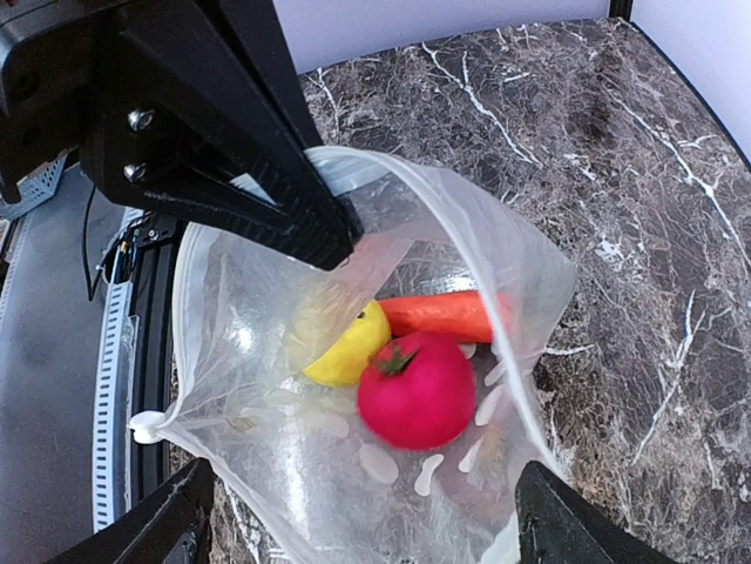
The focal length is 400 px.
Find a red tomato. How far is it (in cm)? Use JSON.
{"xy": [415, 393], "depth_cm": 24.1}
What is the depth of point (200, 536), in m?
0.08
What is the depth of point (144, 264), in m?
0.47
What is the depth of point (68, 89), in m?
0.07
